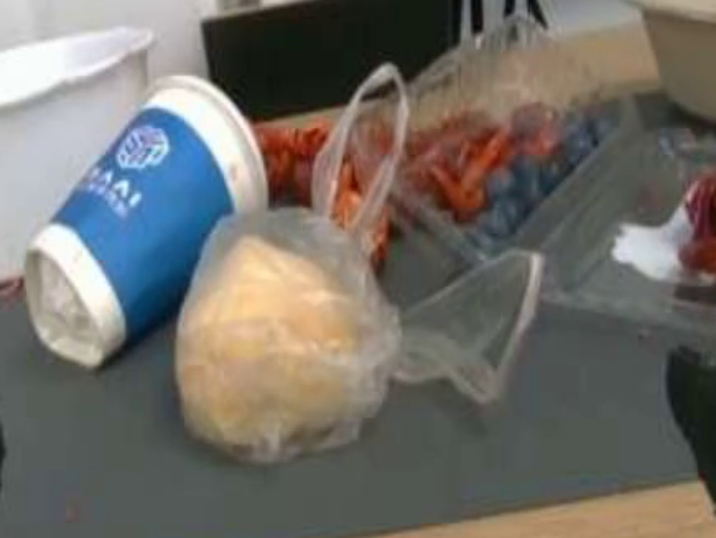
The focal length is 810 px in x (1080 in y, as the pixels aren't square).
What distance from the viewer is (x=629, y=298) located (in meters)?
0.385

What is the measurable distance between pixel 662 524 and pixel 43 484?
0.230 metres

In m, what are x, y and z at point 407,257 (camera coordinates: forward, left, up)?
(0.452, -0.026, 0.004)

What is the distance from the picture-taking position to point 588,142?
0.510 meters

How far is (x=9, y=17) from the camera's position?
803mm

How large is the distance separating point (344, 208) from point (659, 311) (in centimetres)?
16.5

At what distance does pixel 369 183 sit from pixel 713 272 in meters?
0.163

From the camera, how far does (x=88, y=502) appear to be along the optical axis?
302 millimetres

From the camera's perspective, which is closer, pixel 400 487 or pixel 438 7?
pixel 400 487

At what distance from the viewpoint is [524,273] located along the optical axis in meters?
0.315

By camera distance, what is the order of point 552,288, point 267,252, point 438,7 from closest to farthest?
point 267,252
point 552,288
point 438,7

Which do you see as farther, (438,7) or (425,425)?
(438,7)

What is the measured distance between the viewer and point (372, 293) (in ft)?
1.107

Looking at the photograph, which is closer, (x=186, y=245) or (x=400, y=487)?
(x=400, y=487)

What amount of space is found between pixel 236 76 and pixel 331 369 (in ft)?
1.557

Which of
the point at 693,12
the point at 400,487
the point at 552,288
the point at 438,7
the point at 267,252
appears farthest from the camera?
the point at 438,7

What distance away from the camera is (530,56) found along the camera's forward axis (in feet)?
1.757

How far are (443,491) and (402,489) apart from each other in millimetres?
15

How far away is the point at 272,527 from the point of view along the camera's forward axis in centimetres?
27.9

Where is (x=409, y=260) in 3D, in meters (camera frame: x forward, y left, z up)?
(0.448, -0.026, 0.003)

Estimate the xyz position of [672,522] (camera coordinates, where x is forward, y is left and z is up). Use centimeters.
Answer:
(26.4, -9.9, -6.1)

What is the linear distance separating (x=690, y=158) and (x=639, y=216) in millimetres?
70

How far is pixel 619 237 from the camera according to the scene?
440mm
